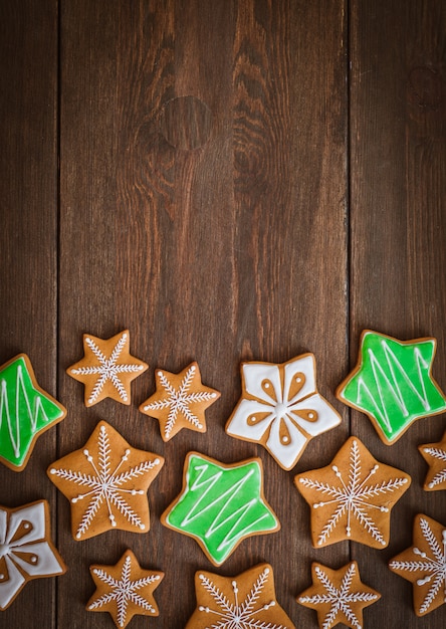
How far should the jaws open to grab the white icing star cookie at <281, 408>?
The real width of the white icing star cookie at <281, 408> is roughly 70 millimeters.
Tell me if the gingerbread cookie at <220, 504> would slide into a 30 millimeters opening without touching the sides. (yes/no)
No
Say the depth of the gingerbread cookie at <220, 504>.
The gingerbread cookie at <220, 504> sits 513 millimeters from the camera.
